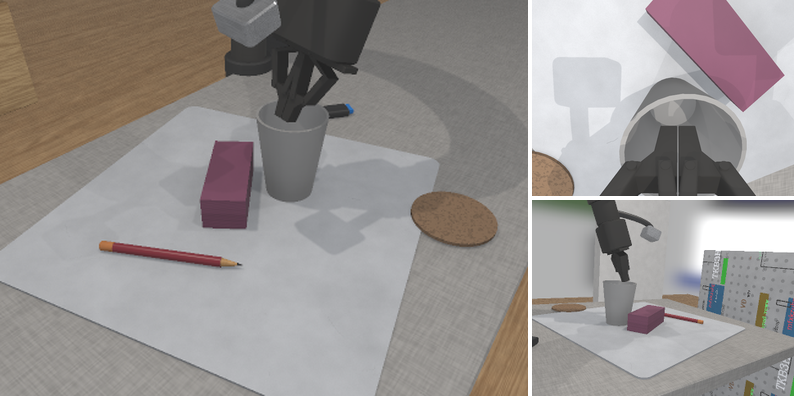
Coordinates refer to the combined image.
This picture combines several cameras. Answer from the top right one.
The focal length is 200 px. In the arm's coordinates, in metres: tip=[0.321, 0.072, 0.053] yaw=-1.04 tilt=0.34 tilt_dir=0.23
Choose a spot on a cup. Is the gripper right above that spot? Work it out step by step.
Cup: at (704, 115)
Where the gripper would land: (668, 90)
Offset right in the image ≈ 0.032 m
Offset up in the image ≈ -0.018 m
Image right, in the arm's axes = (cos(yaw), sin(yaw)) = (cos(-1.04), sin(-1.04)) = (0.506, -0.862)
Image up, in the arm's axes = (-sin(yaw), cos(yaw)) = (0.862, 0.506)
Move = offset right * image right + offset up * image up = 0.032 * (0.506, -0.862) + (-0.018) * (0.862, 0.506) = (0.001, -0.037) m
New position = tip + move = (0.321, 0.072) + (0.001, -0.037) = (0.322, 0.035) m
Distance to move = sqrt(0.001^2 + (-0.037)^2) = 0.037 m
Lined up (within 0.02 m)? 0.037 >= 0.02, so no
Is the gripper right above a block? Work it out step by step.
Block: at (719, 46)
Where the gripper would land: (668, 90)
Offset right in the image ≈ 0.040 m
Offset up in the image ≈ 0.045 m
Image right, in the arm's axes = (cos(yaw), sin(yaw)) = (cos(-1.04), sin(-1.04)) = (0.506, -0.862)
Image up, in the arm's axes = (-sin(yaw), cos(yaw)) = (0.862, 0.506)
Move = offset right * image right + offset up * image up = 0.040 * (0.506, -0.862) + 0.045 * (0.862, 0.506) = (0.059, -0.012) m
New position = tip + move = (0.321, 0.072) + (0.059, -0.012) = (0.380, 0.060) m
Distance to move = sqrt(0.059^2 + (-0.012)^2) = 0.060 m
Lined up (within 0.02 m)? 0.060 >= 0.02, so no
